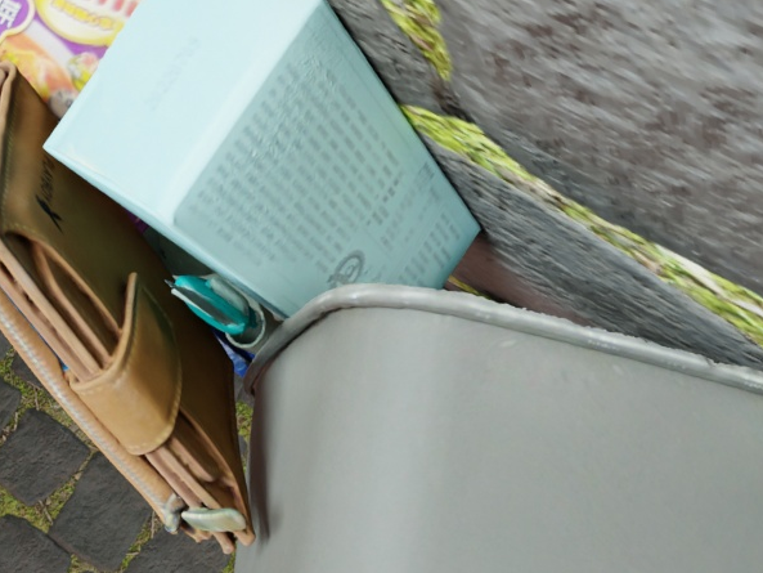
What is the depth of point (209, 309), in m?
0.354
